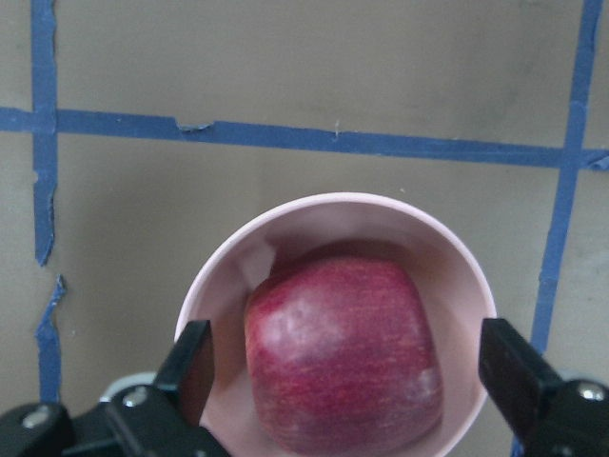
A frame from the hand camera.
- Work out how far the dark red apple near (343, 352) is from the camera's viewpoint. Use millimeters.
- 152 mm
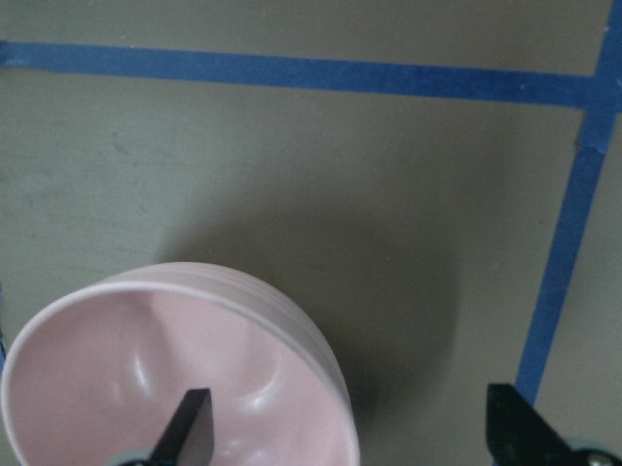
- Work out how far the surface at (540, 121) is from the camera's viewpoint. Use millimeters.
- 151 mm
